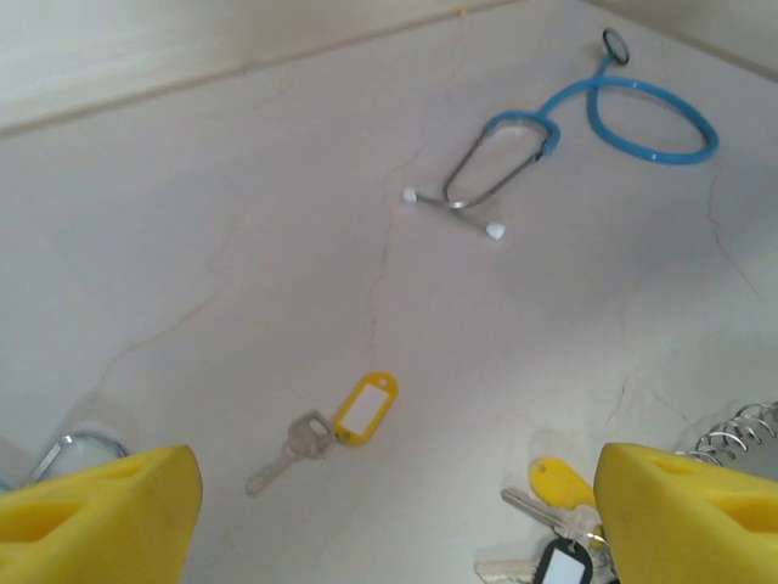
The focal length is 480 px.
Operator: Left or right of the gripper: the silver key located at x=306, y=443?
Robot: left
Operator: wrist cam says up or down from the tool axis for the black-tagged key located at x=565, y=562?
Robot: down
Operator: The yellow tag located at x=360, y=416 — how far ahead of the fingertips along the approach axis? Roughly is fine.
Robot: around 0.14 meters
Operator: For the yellow tag located at x=360, y=416, what's the left/right correction for the gripper? Roughly is fine.
Robot: 0.02 meters to the left
Operator: From the tips of the fingers, how far forward along the approach axis is the black-tagged key located at x=565, y=562? Roughly is fine.
Robot: around 0.07 meters
Operator: How much lateral travel brings the tool tip in line with the black-tagged key located at x=565, y=562? Roughly is fine.
Robot: 0.08 meters to the right
